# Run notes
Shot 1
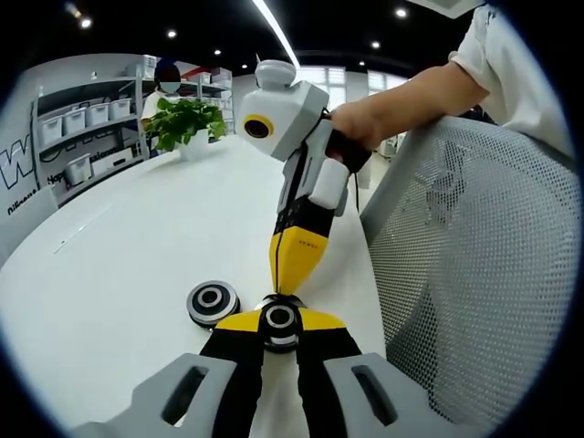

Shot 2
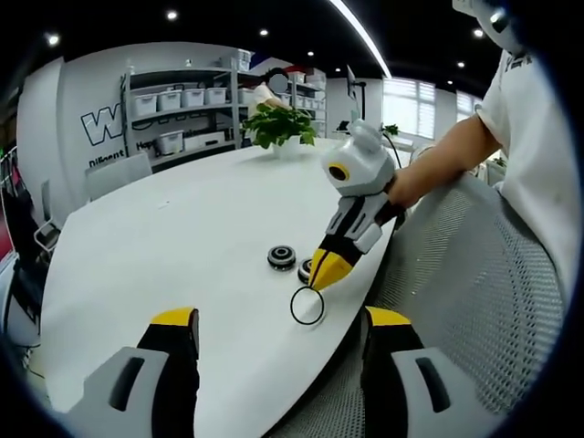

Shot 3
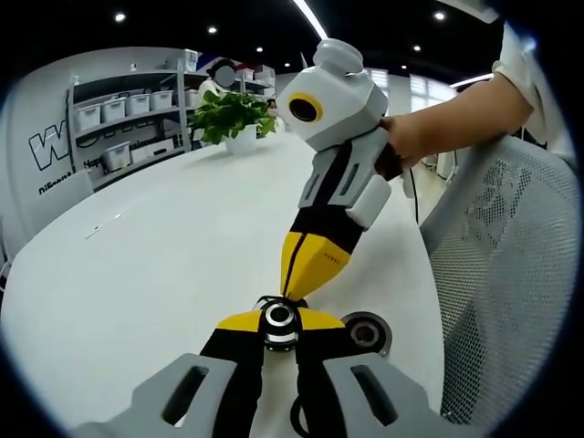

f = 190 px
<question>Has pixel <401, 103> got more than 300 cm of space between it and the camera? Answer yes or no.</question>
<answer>yes</answer>
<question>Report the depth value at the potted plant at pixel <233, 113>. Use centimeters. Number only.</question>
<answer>65.5</answer>
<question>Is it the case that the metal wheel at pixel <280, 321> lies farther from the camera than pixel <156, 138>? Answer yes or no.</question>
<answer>no</answer>
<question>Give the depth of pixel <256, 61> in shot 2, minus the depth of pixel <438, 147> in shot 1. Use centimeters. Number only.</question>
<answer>260.7</answer>
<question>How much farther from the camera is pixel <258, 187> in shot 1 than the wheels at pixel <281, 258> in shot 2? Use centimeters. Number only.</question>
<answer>10.6</answer>
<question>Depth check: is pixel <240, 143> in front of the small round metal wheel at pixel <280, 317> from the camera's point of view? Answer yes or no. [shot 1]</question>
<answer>no</answer>
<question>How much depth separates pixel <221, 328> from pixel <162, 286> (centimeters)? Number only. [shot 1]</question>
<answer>7.9</answer>
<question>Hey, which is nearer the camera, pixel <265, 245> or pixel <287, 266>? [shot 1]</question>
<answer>pixel <287, 266></answer>
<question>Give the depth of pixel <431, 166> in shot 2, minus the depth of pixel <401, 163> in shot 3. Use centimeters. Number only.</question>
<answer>6.3</answer>
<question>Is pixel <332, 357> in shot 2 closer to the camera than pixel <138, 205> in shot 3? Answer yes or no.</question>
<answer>yes</answer>
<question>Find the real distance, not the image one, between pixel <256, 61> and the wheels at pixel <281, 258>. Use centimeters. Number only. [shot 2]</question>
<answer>409.8</answer>
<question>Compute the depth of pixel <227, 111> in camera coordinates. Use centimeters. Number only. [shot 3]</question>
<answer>64.5</answer>
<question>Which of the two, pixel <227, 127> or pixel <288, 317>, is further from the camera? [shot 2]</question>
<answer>pixel <227, 127></answer>
